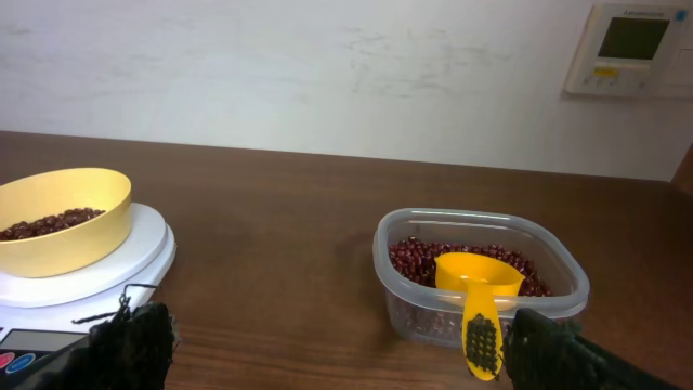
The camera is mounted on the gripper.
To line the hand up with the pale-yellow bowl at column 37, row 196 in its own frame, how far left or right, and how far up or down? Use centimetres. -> left: 29.0 cm, down: 6.7 cm
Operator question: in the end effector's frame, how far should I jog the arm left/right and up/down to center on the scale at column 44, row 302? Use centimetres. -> left: 23.2 cm, down: 11.7 cm
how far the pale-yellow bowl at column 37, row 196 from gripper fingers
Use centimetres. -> 37.2 cm
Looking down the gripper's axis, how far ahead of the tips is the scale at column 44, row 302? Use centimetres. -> 13.6 cm
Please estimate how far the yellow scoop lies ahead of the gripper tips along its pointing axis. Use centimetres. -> 13.7 cm
